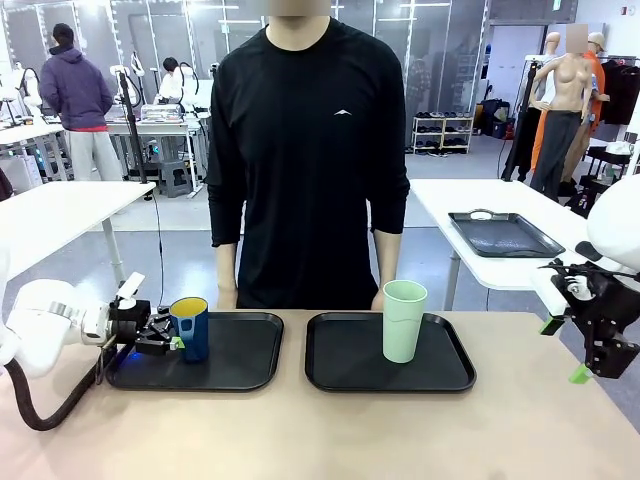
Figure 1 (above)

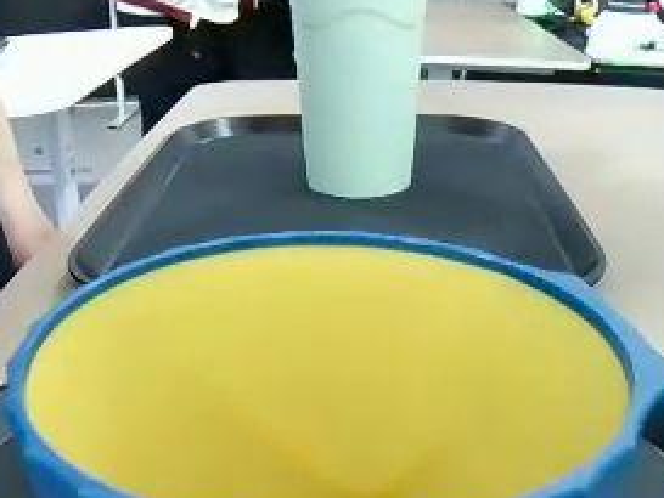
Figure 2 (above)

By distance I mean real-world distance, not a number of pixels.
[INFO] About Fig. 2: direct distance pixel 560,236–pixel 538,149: 0.208 metres.
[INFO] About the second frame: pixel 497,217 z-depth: 0.495 metres.
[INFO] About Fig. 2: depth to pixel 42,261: 0.449 metres.
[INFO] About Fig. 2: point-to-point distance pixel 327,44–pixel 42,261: 0.202 metres.
